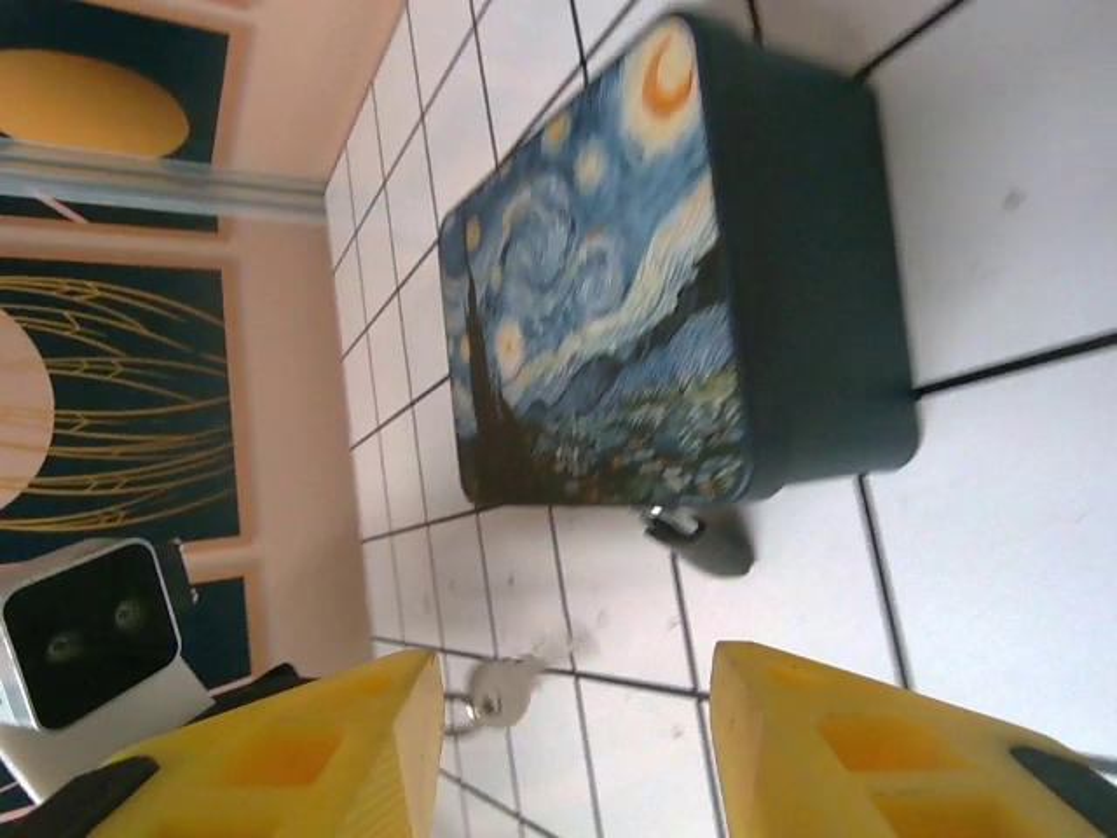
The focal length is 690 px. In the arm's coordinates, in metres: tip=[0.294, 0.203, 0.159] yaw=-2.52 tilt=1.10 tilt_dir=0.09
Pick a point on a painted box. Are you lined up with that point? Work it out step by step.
Painted box: at (611, 280)
Where the gripper would land if it went straight down: (1090, 557)
Offset right in the image ≈ -0.087 m
Offset up in the image ≈ 0.077 m
Image right, in the arm's axes = (cos(yaw), sin(yaw)) = (cos(-2.52), sin(-2.52)) = (-0.813, -0.582)
Image up, in the arm's axes = (-sin(yaw), cos(yaw)) = (0.582, -0.813)
Move = offset right * image right + offset up * image up = -0.087 * (-0.813, -0.582) + 0.077 * (0.582, -0.813) = (0.116, -0.012) m
New position = tip + move = (0.294, 0.203) + (0.116, -0.012) = (0.410, 0.191) m
Length of the move = sqrt(0.116^2 + (-0.012)^2) = 0.117 m
Lined up (within 0.02 m)? 0.117 >= 0.02, so no
